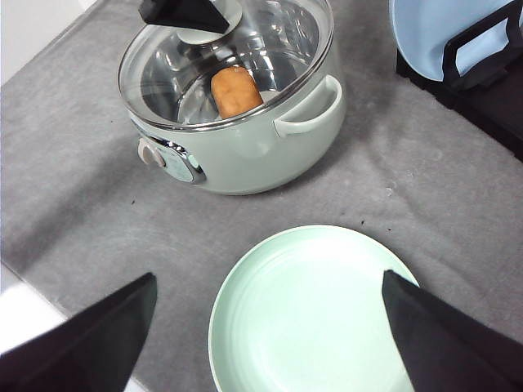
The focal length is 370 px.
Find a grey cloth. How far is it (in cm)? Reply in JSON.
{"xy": [409, 175], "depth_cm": 41.3}
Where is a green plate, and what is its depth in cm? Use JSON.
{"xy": [300, 324], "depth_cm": 35.3}
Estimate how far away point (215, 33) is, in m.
0.361
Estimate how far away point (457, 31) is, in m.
0.430
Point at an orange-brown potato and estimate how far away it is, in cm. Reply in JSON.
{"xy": [233, 87], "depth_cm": 41.4}
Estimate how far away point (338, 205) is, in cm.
41.6
